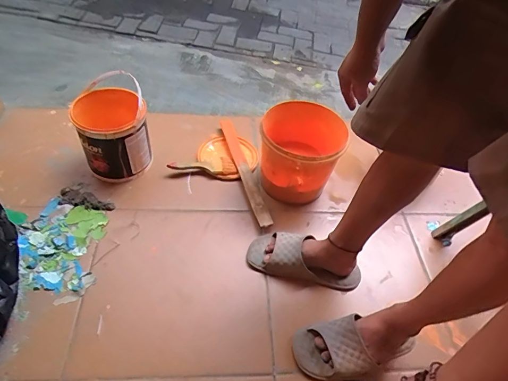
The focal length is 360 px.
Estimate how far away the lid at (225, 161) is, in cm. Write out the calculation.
Edges: (196, 157), (258, 157)
Actual size ≈ 18.4 cm
Size in the image = 258 - 196 = 62 px
Depth = focal length × actual size / size in the image = 360 × 18.4 / 62 = 106.8 cm
